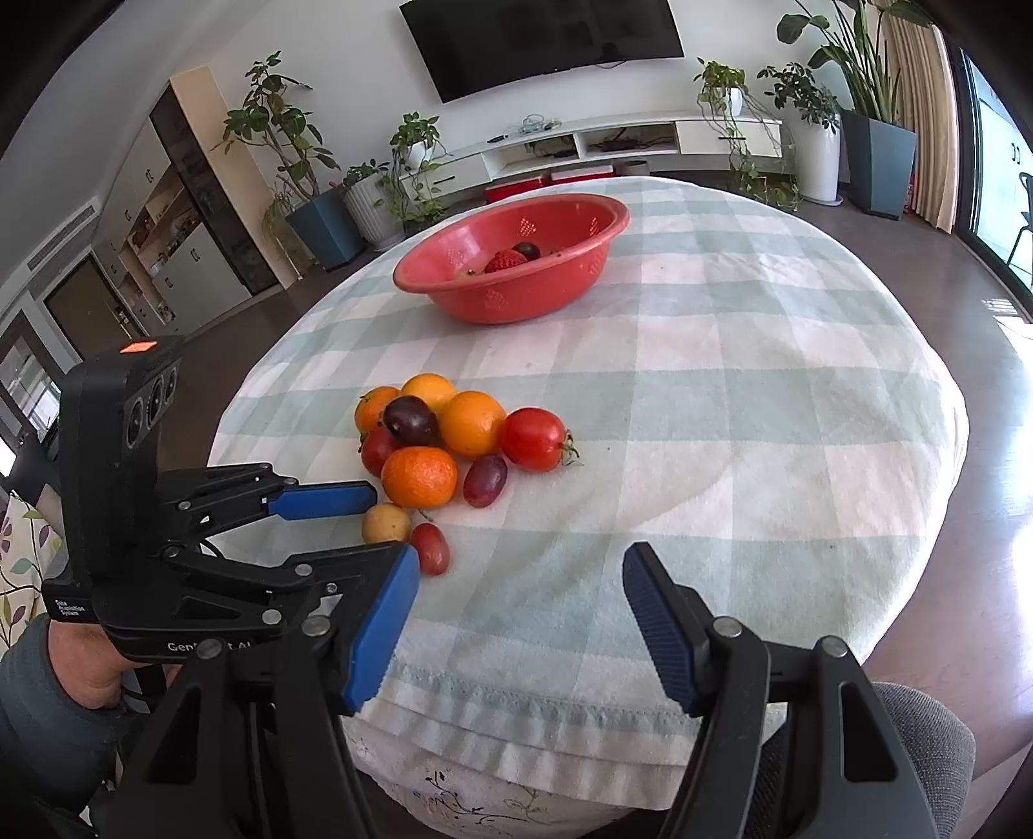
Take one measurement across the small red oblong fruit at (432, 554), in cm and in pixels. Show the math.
Actual span ≈ 2.6 cm
Edge pixels: (421, 523), (440, 574)
Apparent span = √((440 - 421)² + (574 - 523)²) = 54 px
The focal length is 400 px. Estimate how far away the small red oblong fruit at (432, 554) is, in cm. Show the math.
Depth = focal length × actual span / apparent span = 400 × 2.6 / 54 = 19.3 cm
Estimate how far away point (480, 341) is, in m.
0.293
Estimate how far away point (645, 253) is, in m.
0.314
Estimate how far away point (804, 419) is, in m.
0.168
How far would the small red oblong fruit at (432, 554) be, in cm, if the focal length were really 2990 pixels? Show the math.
Depth = focal length × actual span / apparent span = 2990 × 2.6 / 54 = 144.0 cm
